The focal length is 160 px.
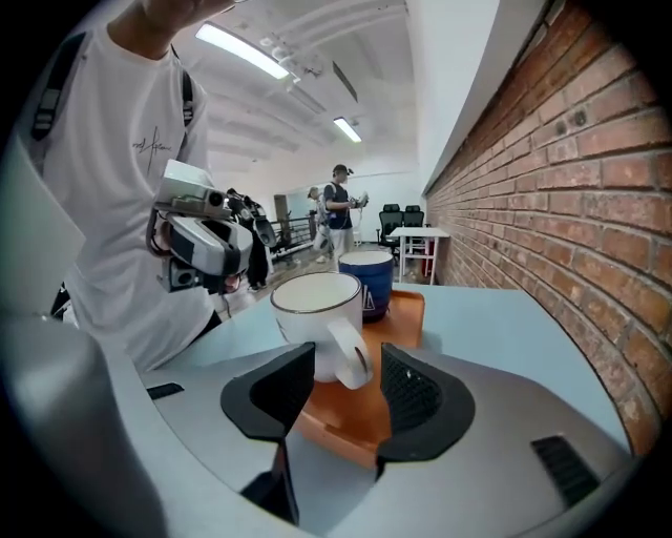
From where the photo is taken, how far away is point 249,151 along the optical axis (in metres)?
3.502

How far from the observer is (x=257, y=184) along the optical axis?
4333 mm

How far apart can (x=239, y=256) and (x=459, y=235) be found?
54.08 inches

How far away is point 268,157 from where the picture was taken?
416.0 cm

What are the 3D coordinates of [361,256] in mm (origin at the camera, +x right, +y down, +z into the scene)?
(27, -16, 226)

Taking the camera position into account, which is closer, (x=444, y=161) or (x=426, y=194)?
(x=444, y=161)

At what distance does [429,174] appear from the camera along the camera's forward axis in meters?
1.721

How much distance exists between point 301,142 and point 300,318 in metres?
5.263

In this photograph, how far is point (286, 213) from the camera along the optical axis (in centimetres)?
493.0

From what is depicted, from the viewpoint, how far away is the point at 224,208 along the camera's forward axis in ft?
0.561

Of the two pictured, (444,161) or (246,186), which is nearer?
(444,161)

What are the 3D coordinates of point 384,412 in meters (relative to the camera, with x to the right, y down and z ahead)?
(0.034, 0.117, 0.100)

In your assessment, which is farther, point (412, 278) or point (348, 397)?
point (412, 278)

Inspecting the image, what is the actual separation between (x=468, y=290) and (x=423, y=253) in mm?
1317

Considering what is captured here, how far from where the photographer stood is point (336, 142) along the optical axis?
402.3cm

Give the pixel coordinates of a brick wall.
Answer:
(588,189)

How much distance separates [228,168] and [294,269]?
3.710 meters

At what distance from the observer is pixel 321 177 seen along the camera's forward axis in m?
4.489
